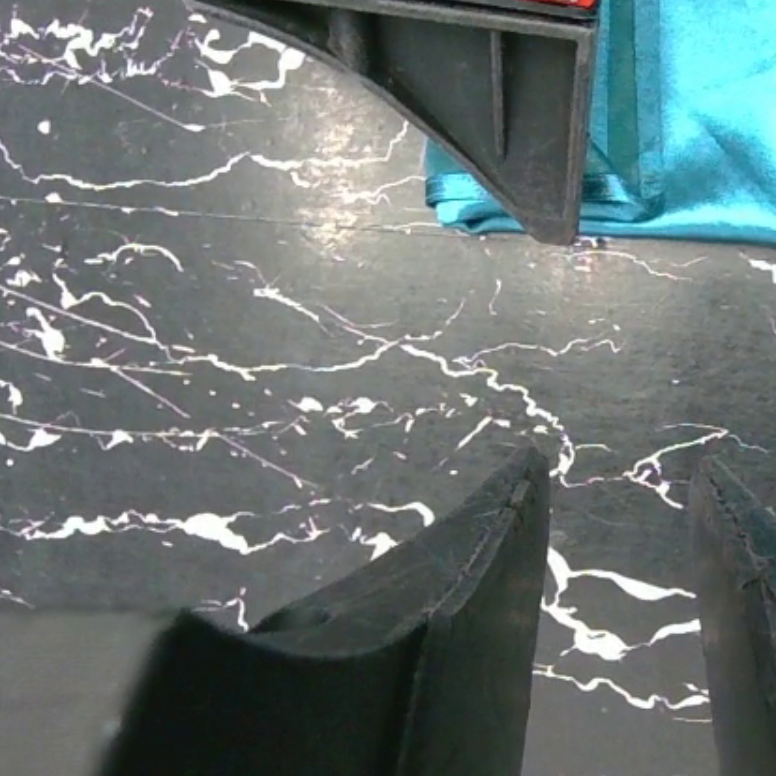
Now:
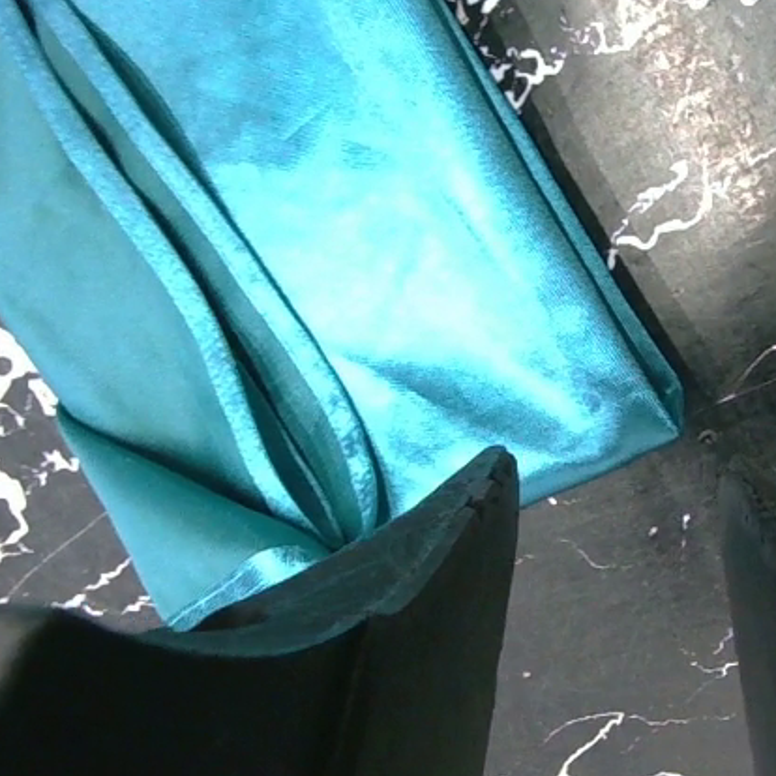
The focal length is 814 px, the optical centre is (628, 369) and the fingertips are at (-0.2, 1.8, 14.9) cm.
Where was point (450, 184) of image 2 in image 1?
out of view
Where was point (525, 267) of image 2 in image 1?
out of view
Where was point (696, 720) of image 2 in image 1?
[773, 452]
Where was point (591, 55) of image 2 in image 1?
out of view
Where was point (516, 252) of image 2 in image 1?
out of view
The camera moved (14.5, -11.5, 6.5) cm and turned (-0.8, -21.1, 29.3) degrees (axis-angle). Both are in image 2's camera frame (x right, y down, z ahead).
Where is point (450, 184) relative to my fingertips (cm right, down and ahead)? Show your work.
Match in image 1: out of view, so can't triangulate
Depth by eye ≈ 16.6 cm
Right of the camera = (x − centre x) × depth / focal length = (450 − 628) × 16.6 / 814 = -3.6 cm
Down from the camera = (y − centre y) × depth / focal length = (184 − 369) × 16.6 / 814 = -3.8 cm
Offset = (right, down, depth) − fingertips = (-3.6, -3.8, 16.6) − (-0.2, 1.8, 14.9) = (-3.4, -5.6, 1.7) cm
Between the fingers? no
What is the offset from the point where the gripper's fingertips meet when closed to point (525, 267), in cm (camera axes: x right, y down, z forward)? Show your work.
Match in image 1: out of view, so can't triangulate
Depth by eye ≈ 16.5 cm
Right of the camera = (x − centre x) × depth / focal length = (525 − 628) × 16.5 / 814 = -2.1 cm
Down from the camera = (y − centre y) × depth / focal length = (267 − 369) × 16.5 / 814 = -2.1 cm
Offset = (right, down, depth) − fingertips = (-2.1, -2.1, 16.5) − (-0.2, 1.8, 14.9) = (-1.9, -3.9, 1.6) cm
Between the fingers? no
